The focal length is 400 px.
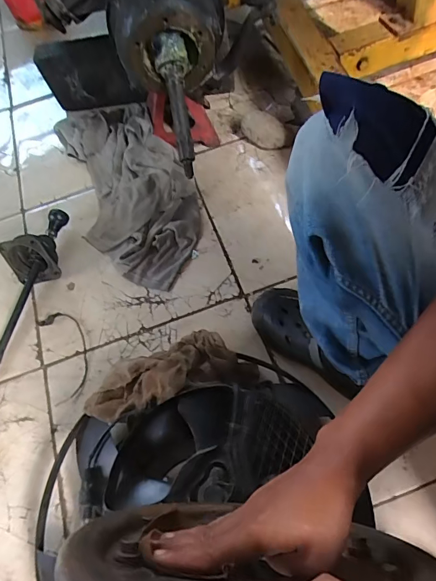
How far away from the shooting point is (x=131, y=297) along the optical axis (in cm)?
78.9

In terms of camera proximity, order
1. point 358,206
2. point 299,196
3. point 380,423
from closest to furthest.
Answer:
point 380,423, point 358,206, point 299,196

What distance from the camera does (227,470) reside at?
51.6 cm

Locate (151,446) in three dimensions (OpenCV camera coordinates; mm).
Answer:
(-103, 243, 620)

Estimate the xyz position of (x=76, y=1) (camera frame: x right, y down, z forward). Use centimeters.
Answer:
(-32.8, -67.1, 92.5)

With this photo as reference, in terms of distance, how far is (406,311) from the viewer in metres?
0.368

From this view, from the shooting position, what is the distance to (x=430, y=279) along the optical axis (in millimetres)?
356

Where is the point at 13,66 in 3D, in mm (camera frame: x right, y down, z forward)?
(-569, -623, 1108)

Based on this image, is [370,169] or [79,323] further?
[79,323]

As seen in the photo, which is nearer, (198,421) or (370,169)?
(370,169)

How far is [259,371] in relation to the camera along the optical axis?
27.24 inches

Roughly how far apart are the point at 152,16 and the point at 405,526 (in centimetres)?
82.7

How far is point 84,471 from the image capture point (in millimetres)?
595

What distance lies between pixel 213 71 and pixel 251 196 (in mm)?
264

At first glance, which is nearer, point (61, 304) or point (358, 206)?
point (358, 206)

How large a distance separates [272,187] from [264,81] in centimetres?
31.5

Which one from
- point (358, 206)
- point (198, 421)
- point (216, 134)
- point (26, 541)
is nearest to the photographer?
point (358, 206)

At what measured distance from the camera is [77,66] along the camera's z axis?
0.910 m

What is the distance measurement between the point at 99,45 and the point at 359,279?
2.783 feet

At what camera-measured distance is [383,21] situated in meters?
0.773

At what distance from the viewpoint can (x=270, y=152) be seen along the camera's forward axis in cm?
92.2

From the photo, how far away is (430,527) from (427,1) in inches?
33.21

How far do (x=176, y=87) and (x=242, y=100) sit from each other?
404 mm
